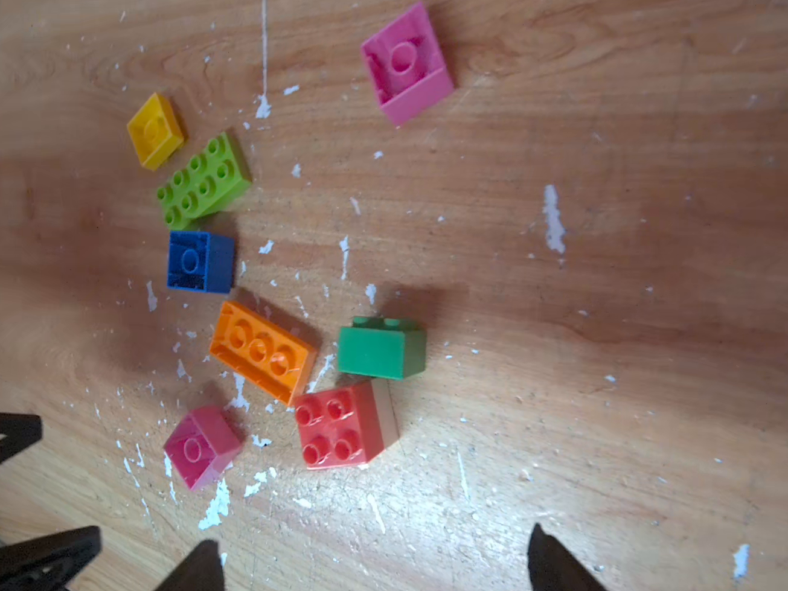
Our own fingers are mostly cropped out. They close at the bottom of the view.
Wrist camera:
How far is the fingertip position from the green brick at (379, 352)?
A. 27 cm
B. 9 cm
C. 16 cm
B.

